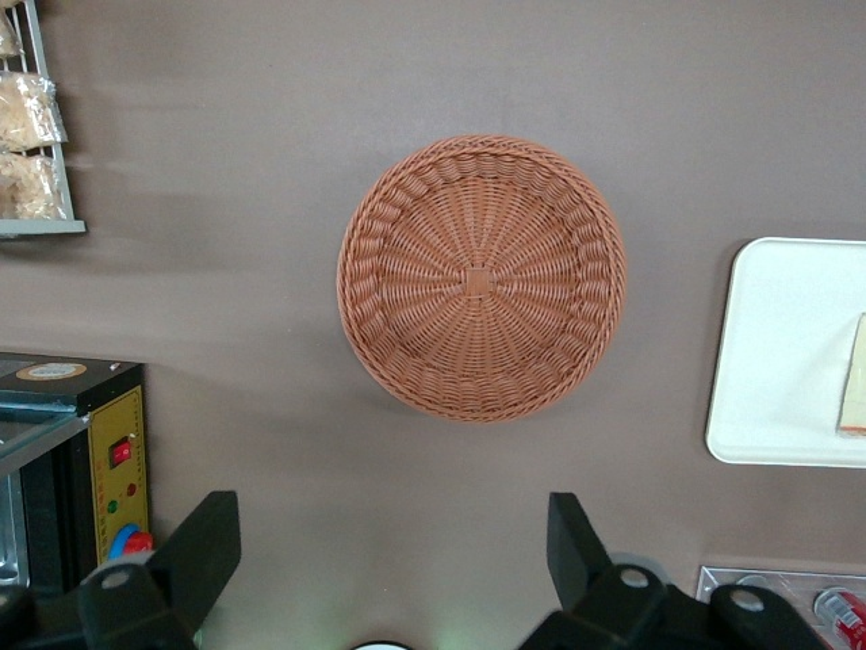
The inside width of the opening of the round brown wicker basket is 27.6 centimeters.
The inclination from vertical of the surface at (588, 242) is 30°.
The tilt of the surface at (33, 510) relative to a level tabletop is 1°.
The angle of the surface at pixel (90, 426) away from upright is 1°.
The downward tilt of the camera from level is 79°.
